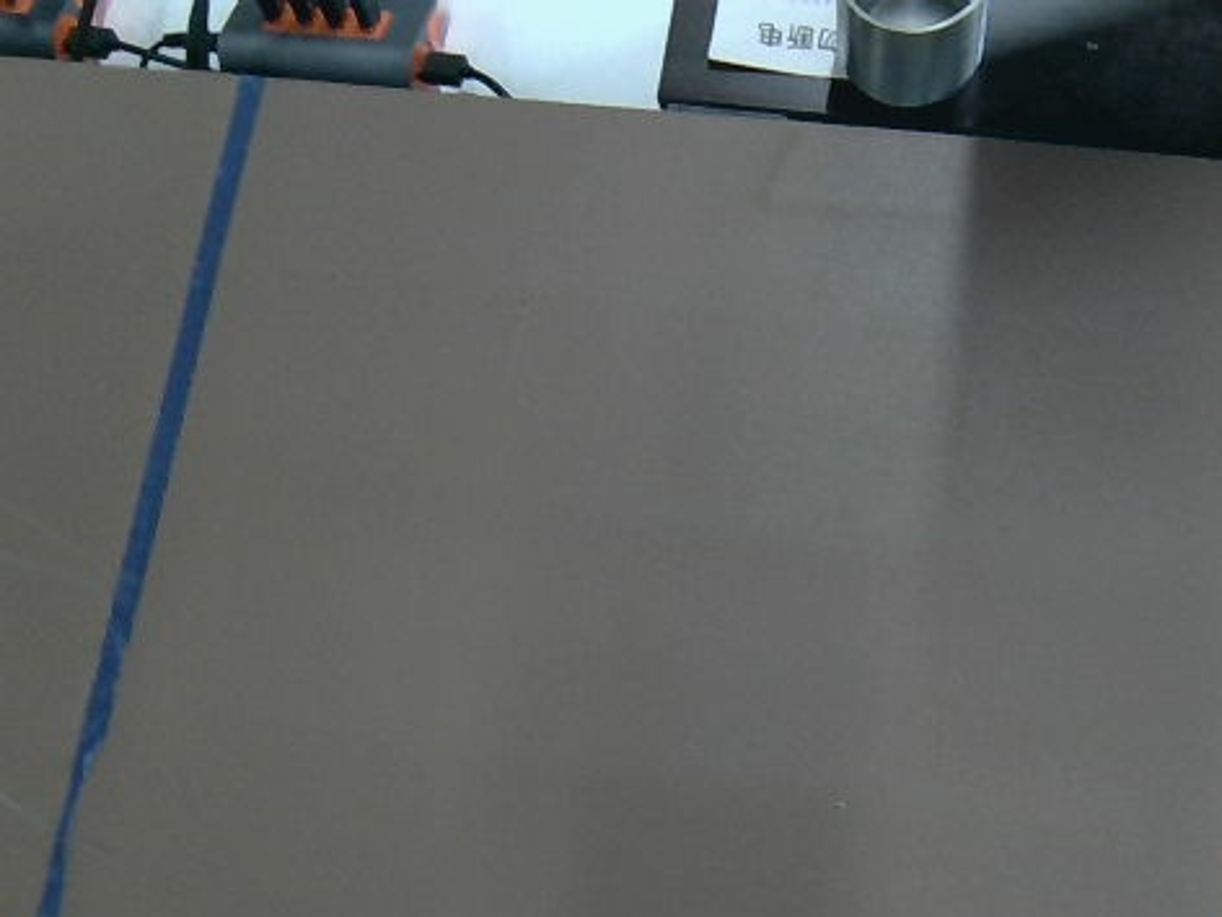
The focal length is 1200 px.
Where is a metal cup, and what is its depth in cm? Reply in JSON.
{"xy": [910, 50], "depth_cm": 43.1}
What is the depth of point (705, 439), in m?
0.42
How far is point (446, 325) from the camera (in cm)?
43.1
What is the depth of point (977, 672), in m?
0.40
